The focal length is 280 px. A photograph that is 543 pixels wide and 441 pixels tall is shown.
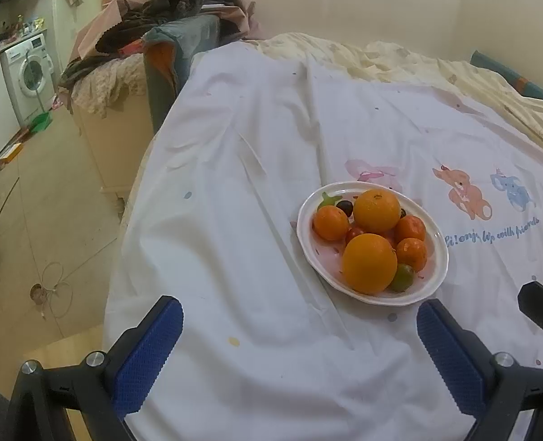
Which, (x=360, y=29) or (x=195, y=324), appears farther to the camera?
(x=360, y=29)

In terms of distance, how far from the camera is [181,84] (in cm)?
45.2

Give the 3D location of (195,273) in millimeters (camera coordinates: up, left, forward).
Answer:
(-52, 75, 263)

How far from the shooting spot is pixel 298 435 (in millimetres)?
167

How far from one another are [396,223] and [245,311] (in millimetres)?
209

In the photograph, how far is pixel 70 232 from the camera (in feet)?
3.08

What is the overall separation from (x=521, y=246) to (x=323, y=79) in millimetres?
582

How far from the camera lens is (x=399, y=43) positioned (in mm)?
1380

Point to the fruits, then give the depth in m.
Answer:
[368,264], 0.256 m

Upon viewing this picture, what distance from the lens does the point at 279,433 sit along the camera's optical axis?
0.549ft

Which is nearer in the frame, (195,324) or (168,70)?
(195,324)

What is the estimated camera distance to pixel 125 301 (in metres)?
0.25

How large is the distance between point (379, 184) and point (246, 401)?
0.35 metres

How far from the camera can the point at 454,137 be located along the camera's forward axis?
53.5 cm

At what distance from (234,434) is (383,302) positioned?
18.6 centimetres

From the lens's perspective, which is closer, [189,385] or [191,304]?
[189,385]

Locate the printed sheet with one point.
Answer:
(230, 247)

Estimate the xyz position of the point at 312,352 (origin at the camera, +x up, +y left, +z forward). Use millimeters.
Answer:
(-119, -34, 228)

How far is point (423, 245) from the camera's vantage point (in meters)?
0.29

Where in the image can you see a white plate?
(433, 247)
